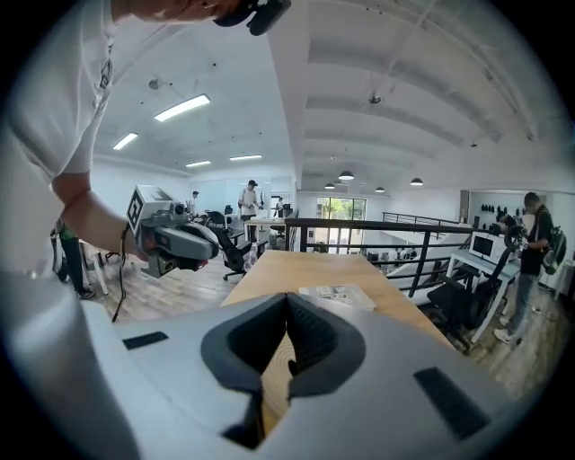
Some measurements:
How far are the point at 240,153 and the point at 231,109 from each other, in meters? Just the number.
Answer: 2.59
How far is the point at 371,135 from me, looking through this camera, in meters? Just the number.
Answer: 3.56
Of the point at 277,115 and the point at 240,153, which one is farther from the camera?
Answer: point at 240,153
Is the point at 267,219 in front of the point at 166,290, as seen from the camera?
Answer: nope
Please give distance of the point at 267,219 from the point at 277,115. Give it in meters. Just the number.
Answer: 2.95
